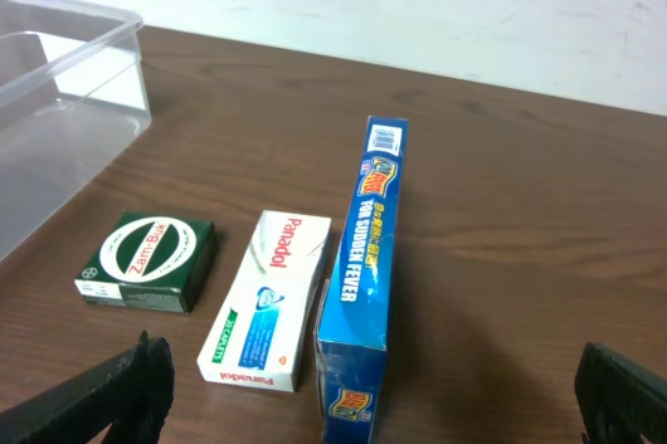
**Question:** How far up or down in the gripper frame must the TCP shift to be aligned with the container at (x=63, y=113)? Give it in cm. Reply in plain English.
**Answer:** Go 2.3 centimetres up.

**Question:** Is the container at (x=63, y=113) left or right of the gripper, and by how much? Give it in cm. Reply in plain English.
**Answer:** For the container at (x=63, y=113): 22.3 centimetres to the left.

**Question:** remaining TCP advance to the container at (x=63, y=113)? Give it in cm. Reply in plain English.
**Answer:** 22.2 centimetres from the fingertips.

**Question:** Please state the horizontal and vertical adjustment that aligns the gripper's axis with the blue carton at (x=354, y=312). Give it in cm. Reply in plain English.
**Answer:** In the end effector's frame, pointing the fingers straight at the blue carton at (x=354, y=312) calls for a shift of 0.8 centimetres to the left and 2.3 centimetres down.

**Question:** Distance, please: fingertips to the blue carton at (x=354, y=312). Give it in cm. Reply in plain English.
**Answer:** My estimate: 6.0 centimetres.

